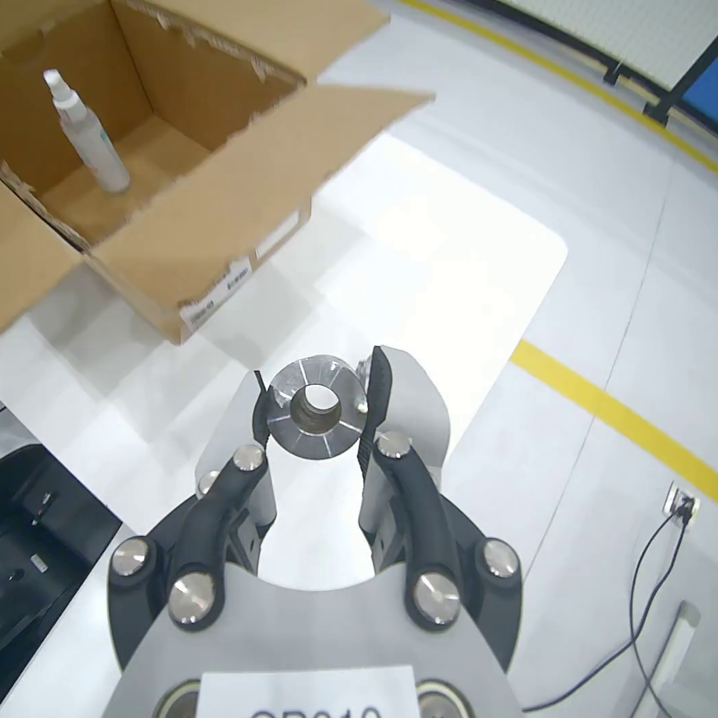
Prompt: Would you mind estimating how wide the silver metal cylinder at [340, 425] is, in cm? No need to be exact. Answer in a sentence.
Response: The real-world width of the silver metal cylinder at [340, 425] is close to 3 cm.

Prompt: How far back from the lens is the silver metal cylinder at [340, 425], in cm? No need to be exact. Answer in a sentence.
Response: Looking through the camera, the silver metal cylinder at [340, 425] is about 11 cm away.

